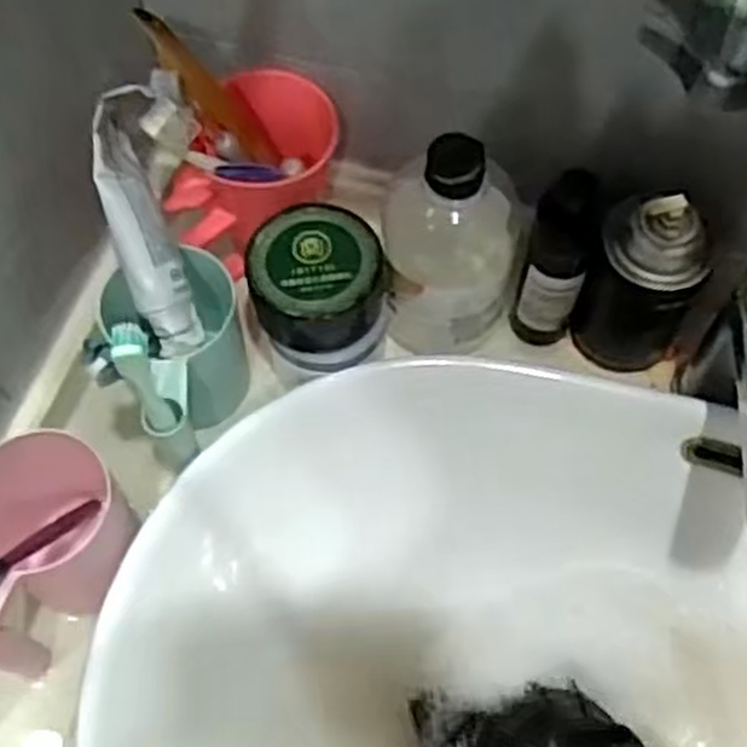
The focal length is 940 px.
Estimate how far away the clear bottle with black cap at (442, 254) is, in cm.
54.3
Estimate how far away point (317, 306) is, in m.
0.512
